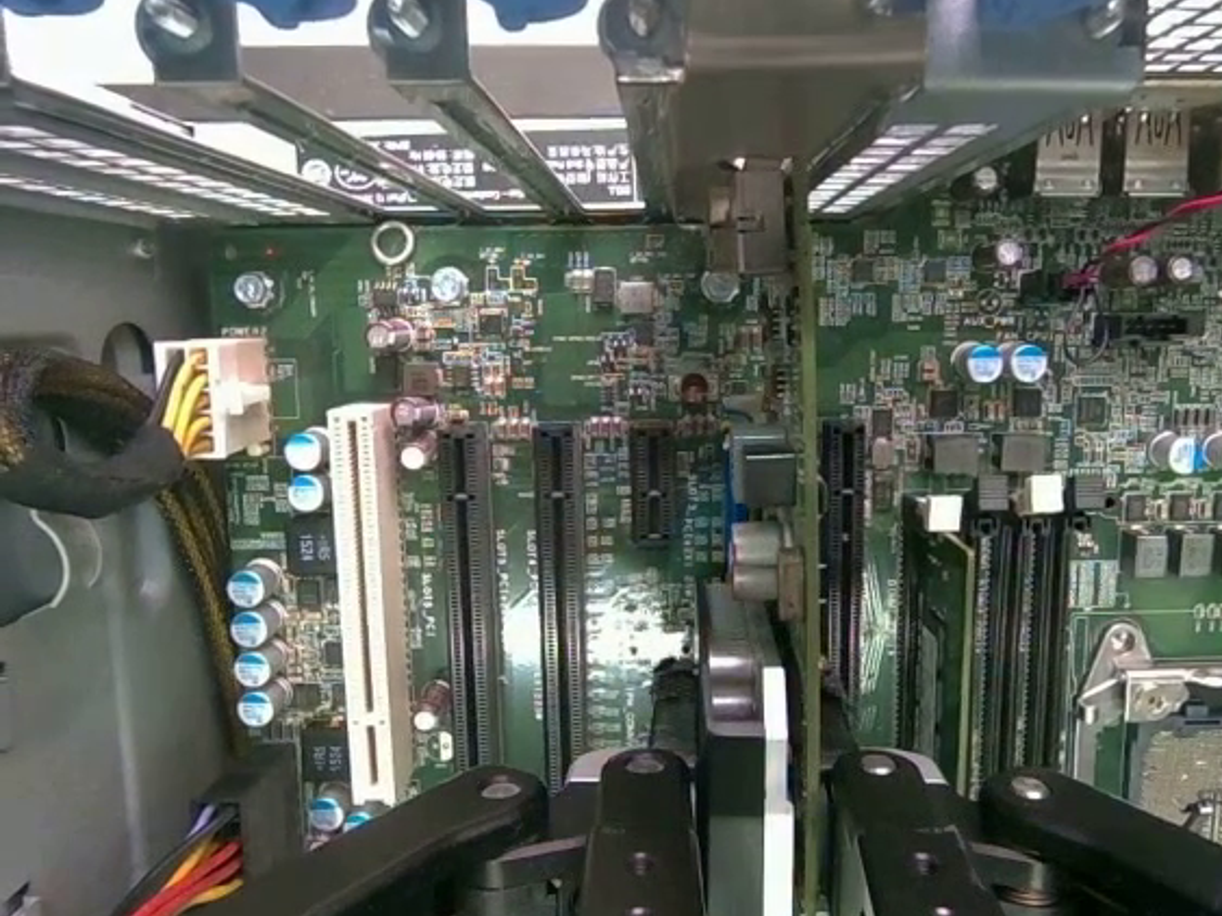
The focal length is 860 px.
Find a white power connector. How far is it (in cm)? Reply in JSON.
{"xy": [239, 363], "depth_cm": 17.1}
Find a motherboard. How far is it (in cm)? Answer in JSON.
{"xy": [1108, 526], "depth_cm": 19.4}
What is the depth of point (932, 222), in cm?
18.5
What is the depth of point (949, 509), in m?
0.17
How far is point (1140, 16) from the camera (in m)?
0.08
